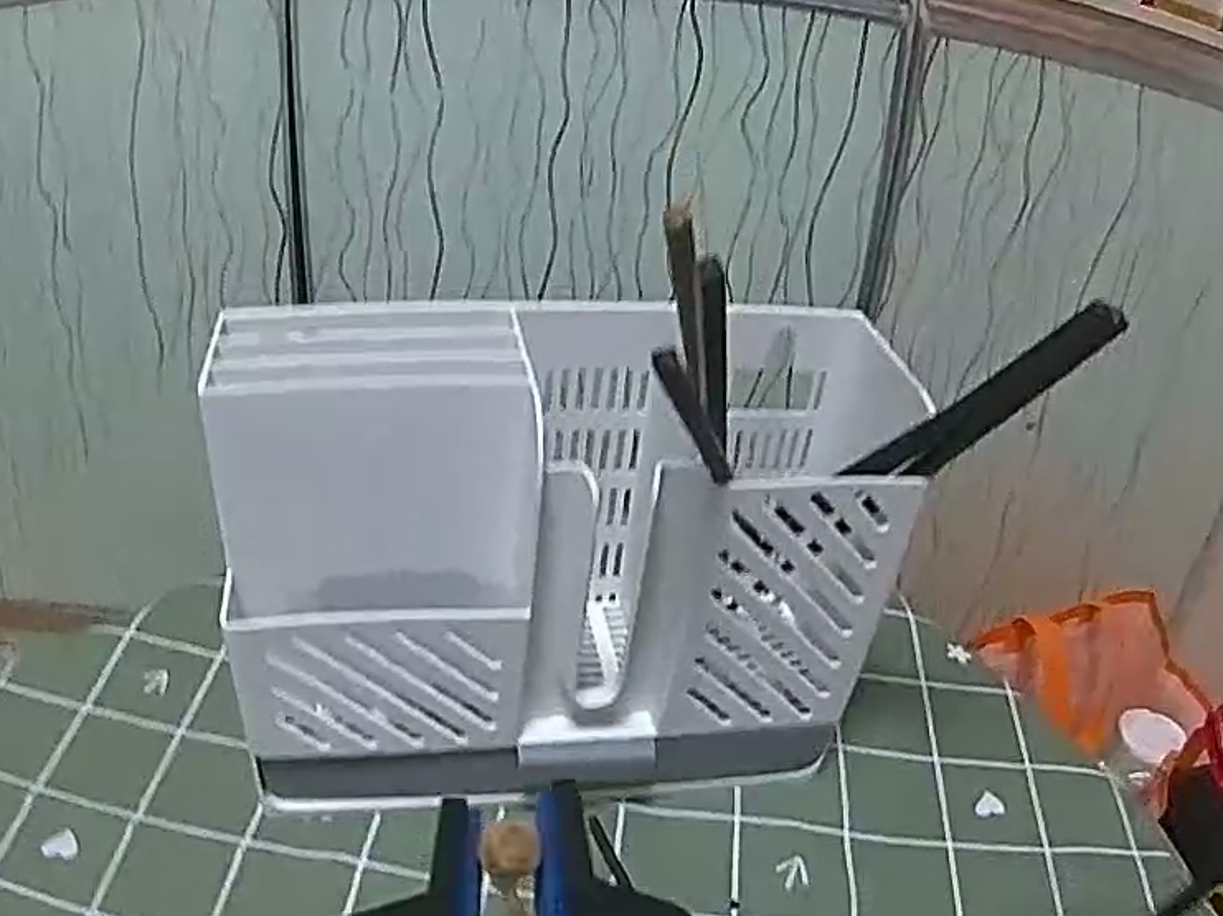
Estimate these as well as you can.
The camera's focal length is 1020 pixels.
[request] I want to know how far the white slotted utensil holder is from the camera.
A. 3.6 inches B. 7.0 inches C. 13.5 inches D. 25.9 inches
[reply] C
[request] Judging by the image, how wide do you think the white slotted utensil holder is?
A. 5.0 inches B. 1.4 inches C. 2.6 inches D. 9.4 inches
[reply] D
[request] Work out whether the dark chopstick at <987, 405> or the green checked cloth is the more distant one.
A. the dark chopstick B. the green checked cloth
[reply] B
